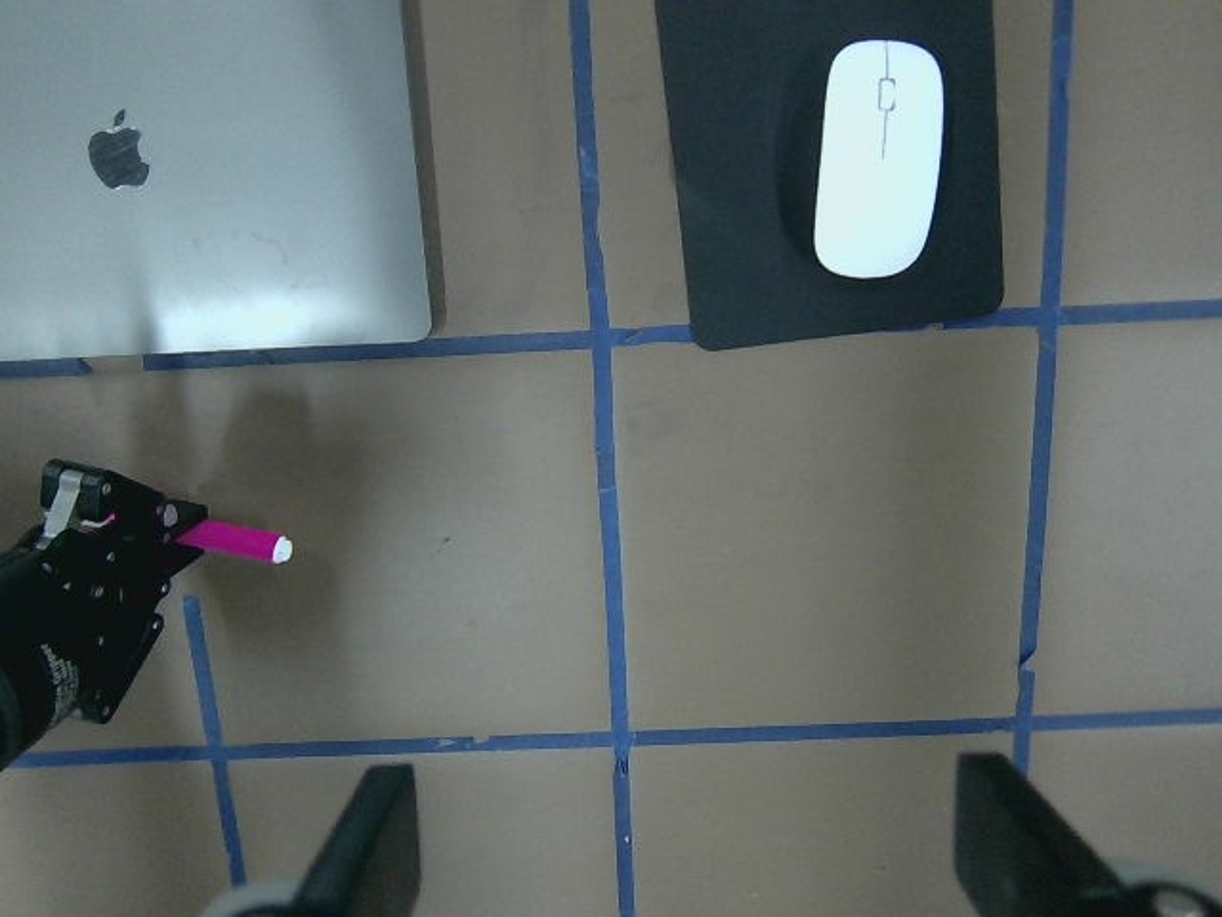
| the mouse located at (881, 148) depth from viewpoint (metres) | 0.43 |
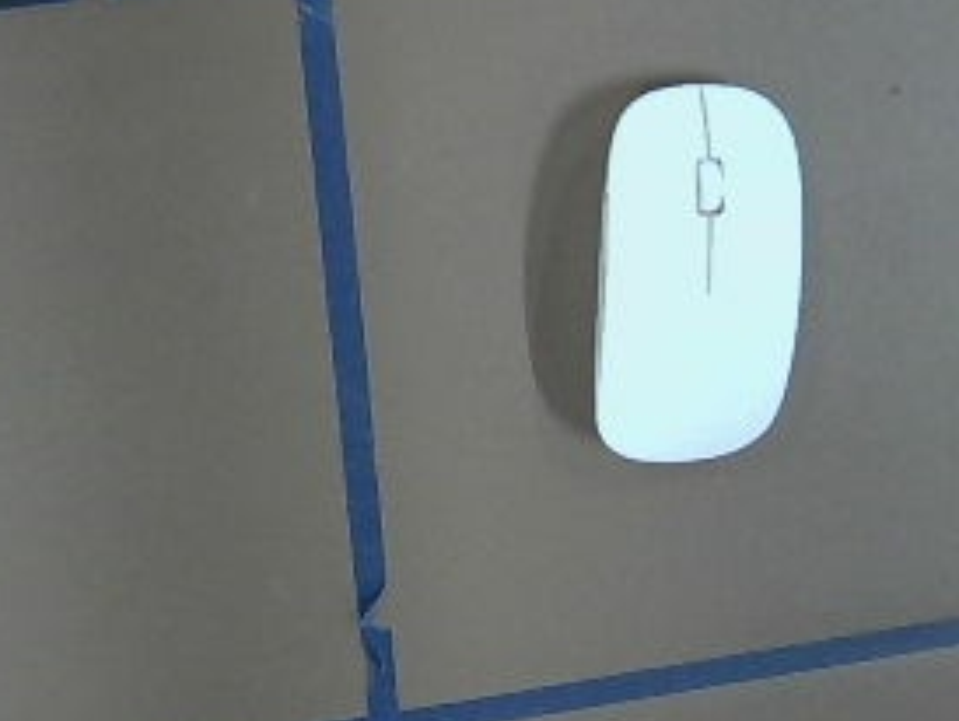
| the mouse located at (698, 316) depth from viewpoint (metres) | 0.46 |
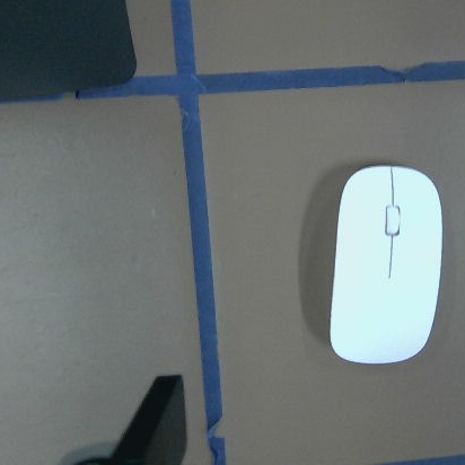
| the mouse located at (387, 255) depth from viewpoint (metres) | 0.28 |
